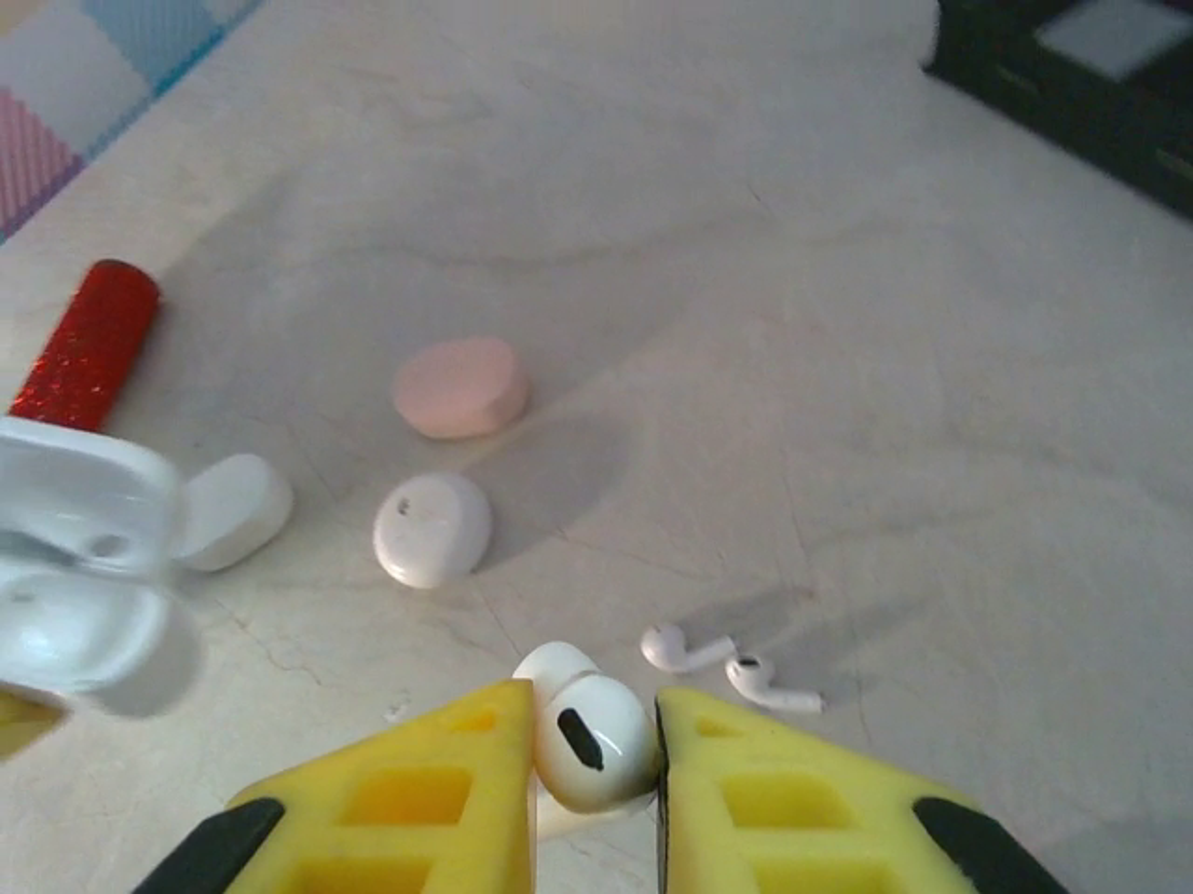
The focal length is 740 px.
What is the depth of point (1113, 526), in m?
0.241
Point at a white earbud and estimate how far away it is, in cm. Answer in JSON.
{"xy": [593, 736], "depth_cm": 8.1}
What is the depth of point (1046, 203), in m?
0.309
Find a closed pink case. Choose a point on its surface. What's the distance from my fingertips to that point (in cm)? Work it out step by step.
Where the fingertips would meet: pixel (599, 725), depth ~ 9.3 cm
Closed pink case: pixel (459, 386), depth ~ 31.7 cm
Ahead = object depth - fingertip depth = 31.7 - 9.3 = 22.4 cm
Right of the fingertips ~ -5.7 cm
Down from the fingertips ~ -6.2 cm
Total distance = sqrt(ahead**2 + right**2 + down**2) = sqrt(22.4**2 + (-5.7)**2 + (-6.2)**2) = 23.9 cm
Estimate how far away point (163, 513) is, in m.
0.123
